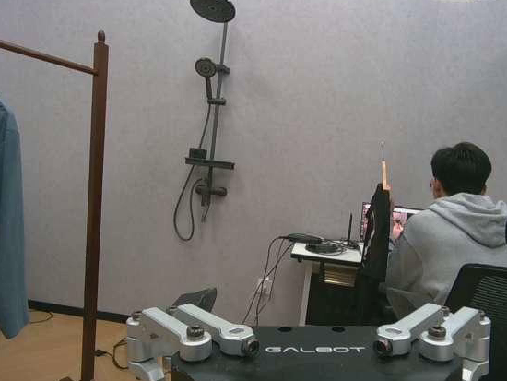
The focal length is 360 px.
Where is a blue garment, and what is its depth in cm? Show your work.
Pixel: (11, 315)
Opposite edges: (11, 113), (11, 337)
Apparent size = 337 - 113 = 224 px
True size ≈ 62.3 cm
Distance = focal length · true size / apparent size = 360 · 62.3 / 224 = 100.1 cm
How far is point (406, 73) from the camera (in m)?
2.074
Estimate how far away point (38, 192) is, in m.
2.377
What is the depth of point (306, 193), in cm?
219.8
